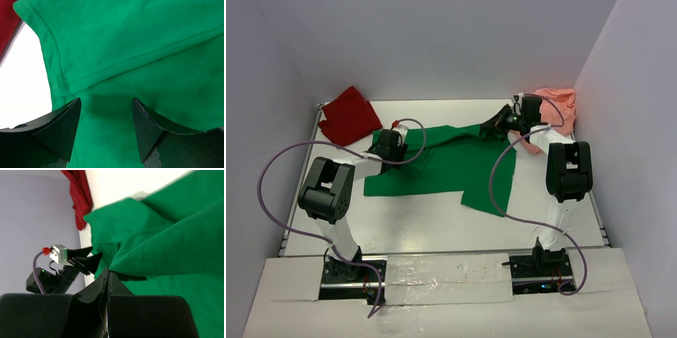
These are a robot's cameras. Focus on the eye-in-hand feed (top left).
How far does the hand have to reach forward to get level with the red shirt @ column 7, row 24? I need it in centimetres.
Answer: Approx. 8.6 cm
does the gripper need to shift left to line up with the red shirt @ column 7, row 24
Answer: Yes
